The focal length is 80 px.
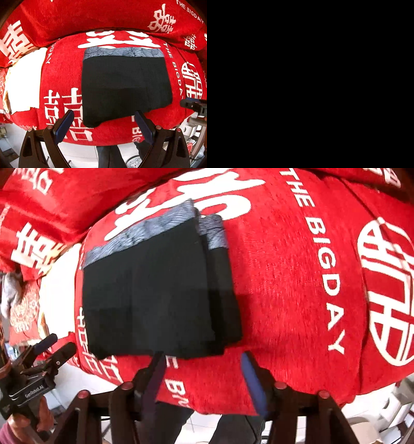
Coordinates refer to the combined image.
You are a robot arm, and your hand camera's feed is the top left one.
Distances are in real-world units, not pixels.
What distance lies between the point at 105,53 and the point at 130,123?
232 millimetres

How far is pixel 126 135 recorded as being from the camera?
250mm

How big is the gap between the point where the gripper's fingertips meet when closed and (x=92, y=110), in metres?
0.065

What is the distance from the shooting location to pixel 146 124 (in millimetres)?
77

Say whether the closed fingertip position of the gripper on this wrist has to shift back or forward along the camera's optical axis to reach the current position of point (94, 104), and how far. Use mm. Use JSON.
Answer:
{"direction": "forward", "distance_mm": 56}

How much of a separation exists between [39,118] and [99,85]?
1.120 ft

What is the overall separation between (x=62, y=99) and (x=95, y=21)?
339 millimetres

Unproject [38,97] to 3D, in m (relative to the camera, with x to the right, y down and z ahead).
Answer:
(-0.293, 0.041, 0.270)

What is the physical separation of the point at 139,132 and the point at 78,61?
0.360m

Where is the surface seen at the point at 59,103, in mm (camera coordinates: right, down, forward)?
(-162, 58, 257)

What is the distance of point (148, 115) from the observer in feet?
0.808

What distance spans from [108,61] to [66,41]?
276 mm

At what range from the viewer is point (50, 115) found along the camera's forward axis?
0.256 meters

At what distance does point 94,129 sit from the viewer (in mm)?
249

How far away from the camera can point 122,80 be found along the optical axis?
0.190 metres

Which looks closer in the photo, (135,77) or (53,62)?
(135,77)

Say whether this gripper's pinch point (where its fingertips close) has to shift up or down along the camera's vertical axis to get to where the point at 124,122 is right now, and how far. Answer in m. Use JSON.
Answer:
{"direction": "down", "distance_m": 0.082}

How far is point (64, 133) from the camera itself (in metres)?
0.078

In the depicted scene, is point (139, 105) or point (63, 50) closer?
point (139, 105)

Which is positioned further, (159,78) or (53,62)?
(53,62)

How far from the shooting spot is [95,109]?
18.6 cm

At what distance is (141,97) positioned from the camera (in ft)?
0.597

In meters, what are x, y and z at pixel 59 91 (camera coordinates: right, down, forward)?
(-0.165, 0.011, 0.265)

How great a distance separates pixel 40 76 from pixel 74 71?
0.620 feet

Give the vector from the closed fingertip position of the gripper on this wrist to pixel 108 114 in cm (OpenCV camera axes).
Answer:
(1.2, 2.7, 5.3)
